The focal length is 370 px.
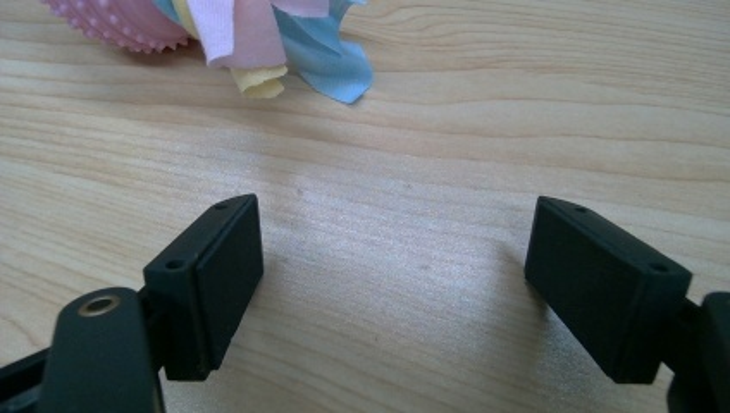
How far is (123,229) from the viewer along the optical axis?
108 millimetres

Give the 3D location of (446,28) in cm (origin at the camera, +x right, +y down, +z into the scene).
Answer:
(3.3, -7.2, 14.9)

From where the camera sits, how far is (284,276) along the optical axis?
0.101 metres

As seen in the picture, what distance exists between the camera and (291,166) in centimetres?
11.8

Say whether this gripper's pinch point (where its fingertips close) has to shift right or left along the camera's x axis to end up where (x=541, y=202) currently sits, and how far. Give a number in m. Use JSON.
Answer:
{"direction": "right", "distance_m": 0.032}

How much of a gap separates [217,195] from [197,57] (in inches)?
2.48

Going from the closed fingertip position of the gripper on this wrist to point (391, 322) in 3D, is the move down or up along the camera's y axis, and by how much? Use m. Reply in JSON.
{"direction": "down", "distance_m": 0.021}

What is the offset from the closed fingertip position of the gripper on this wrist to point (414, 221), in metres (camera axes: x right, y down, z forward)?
(0.006, -0.004, -0.004)

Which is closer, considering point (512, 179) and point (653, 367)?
point (653, 367)

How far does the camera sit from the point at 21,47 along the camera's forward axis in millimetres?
144

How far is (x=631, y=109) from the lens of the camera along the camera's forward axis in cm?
12.9

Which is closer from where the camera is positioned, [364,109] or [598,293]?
[598,293]

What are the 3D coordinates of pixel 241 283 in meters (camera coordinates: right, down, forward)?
(-0.025, 0.016, 0.077)

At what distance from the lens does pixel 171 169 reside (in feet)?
0.386

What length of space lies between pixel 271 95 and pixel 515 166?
0.253ft

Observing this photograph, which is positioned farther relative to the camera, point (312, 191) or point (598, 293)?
point (312, 191)

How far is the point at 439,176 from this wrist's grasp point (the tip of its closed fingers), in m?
0.023

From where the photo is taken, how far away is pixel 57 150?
0.121 meters

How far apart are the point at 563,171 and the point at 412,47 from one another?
0.072m

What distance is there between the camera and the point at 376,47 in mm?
144

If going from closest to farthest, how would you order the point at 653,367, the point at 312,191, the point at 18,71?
the point at 653,367 → the point at 312,191 → the point at 18,71

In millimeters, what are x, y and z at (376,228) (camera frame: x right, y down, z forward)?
(4, 6, 108)

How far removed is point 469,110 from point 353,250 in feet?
0.211

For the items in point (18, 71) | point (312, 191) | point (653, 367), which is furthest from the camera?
point (18, 71)

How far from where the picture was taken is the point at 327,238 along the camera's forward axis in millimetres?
106

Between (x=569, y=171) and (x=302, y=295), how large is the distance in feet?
0.294

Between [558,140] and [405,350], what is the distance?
0.277ft
